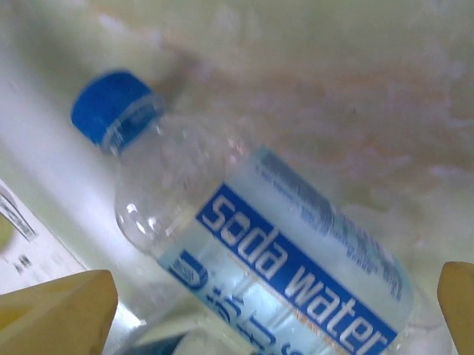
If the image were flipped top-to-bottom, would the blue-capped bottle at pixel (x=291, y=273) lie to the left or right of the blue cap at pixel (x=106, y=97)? right
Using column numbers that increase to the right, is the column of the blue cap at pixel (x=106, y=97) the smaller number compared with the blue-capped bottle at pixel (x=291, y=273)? yes
